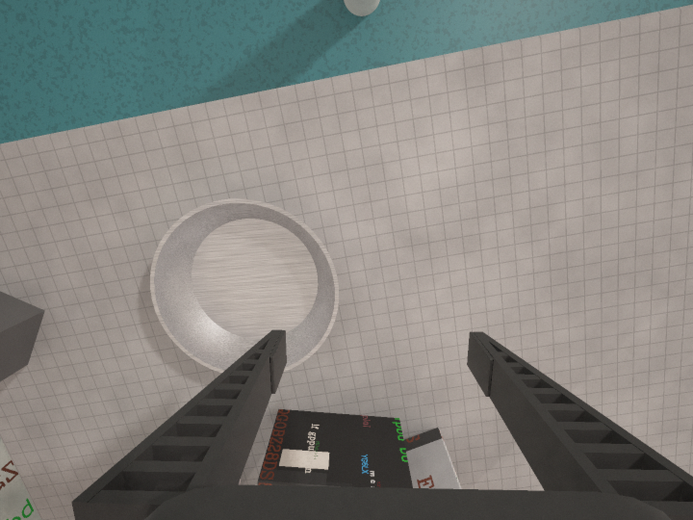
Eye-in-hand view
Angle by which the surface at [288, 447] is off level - 90 degrees
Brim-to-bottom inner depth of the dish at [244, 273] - 2.8cm
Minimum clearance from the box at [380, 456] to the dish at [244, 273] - 5.0cm
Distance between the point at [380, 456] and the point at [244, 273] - 17.1cm
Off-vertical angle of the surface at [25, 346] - 0 degrees
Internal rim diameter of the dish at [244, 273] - 12.7cm
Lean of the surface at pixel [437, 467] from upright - 13 degrees
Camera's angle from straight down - 15 degrees
